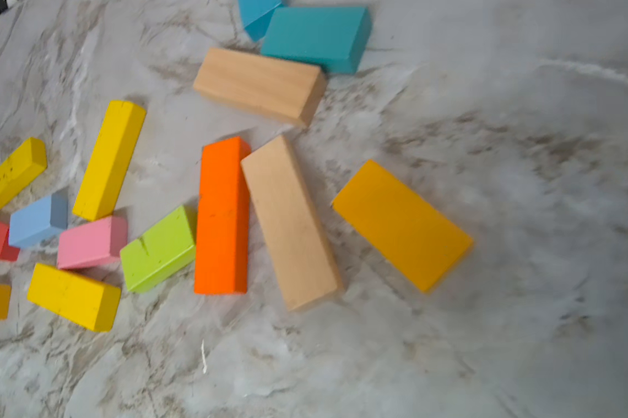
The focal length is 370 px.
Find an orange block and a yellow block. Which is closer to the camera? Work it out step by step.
Orange block: at (221, 262), depth ≈ 21.3 cm
Yellow block: at (398, 221), depth ≈ 17.0 cm
Depths: 17.0 < 21.3
Closer to the camera: yellow block
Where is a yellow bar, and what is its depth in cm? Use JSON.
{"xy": [23, 166], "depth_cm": 34.4}
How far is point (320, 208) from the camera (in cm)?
20.5
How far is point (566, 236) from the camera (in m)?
0.150
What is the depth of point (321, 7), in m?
0.212
